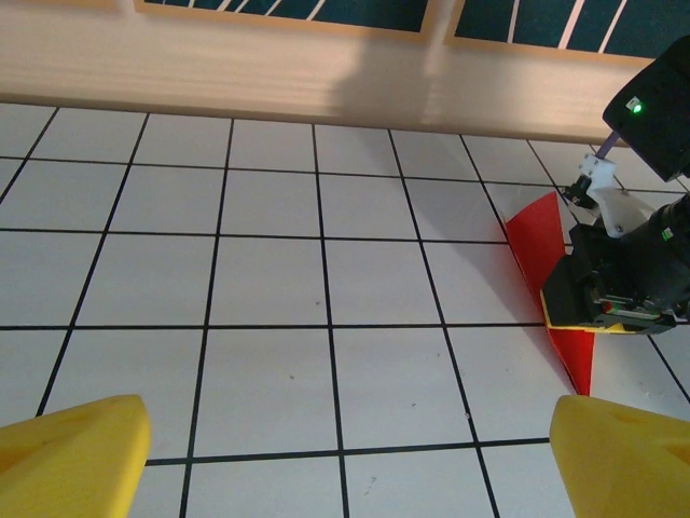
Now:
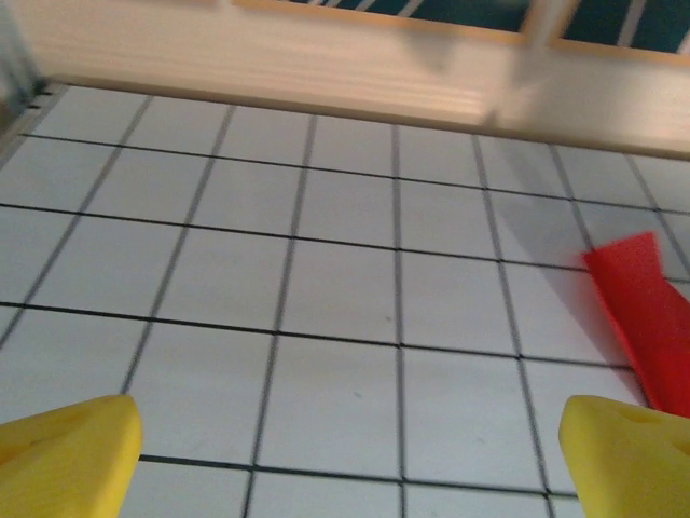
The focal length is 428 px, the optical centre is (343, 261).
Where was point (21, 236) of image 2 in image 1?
out of view
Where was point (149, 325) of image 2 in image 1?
[68, 333]
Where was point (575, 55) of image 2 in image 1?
[470, 51]
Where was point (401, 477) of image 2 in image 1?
[340, 449]
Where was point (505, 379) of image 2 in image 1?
[432, 346]
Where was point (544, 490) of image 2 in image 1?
[475, 442]
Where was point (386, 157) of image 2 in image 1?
[307, 154]
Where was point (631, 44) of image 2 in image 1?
[513, 40]
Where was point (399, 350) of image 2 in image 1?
[330, 330]
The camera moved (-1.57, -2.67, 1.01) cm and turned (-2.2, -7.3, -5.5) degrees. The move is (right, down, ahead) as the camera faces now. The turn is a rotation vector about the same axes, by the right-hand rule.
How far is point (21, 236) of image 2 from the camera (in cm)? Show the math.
In image 1: out of view, so can't triangulate
Depth ≈ 37.0 cm
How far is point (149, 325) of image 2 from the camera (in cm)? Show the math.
In image 1: (68, 333)
Lens distortion: small
Without the rotation = (68, 333) rotated by (2.2, 7.3, 5.5) degrees = (136, 290)
Disparity in y = 290 − 325 = -35 px
Pixels from centre = 290 − 261 = 29 px
Depth = (focal length × move down − pixels from centre × move ahead) / disparity = (428 × (-2.67) − 29 × 1.01) / (-35) = (-1142.76 − 29.29) / (-35) = -1172.05 / (-35) = 33.5 cm
